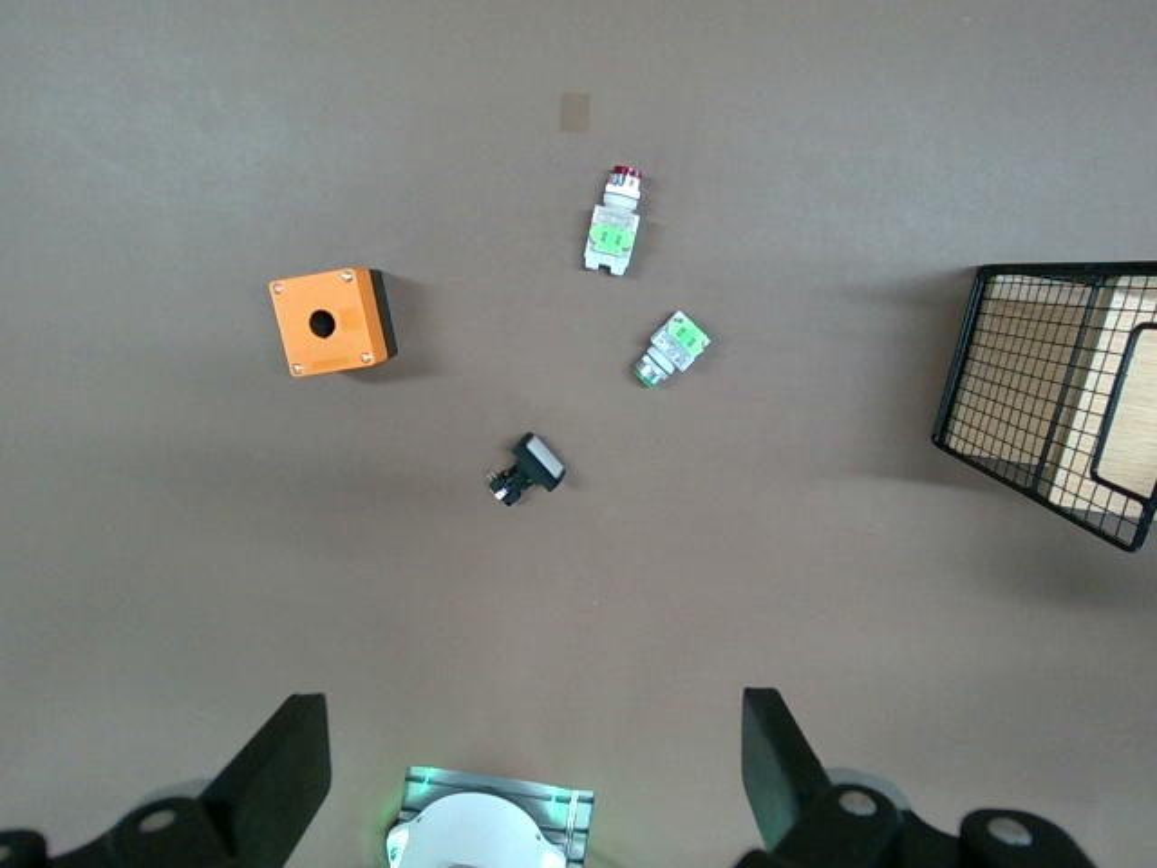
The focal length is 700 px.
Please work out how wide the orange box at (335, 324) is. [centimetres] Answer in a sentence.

The orange box at (335, 324) measures 8.5cm across.

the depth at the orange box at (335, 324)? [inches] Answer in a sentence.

The orange box at (335, 324) has a depth from the camera of 21.9in.

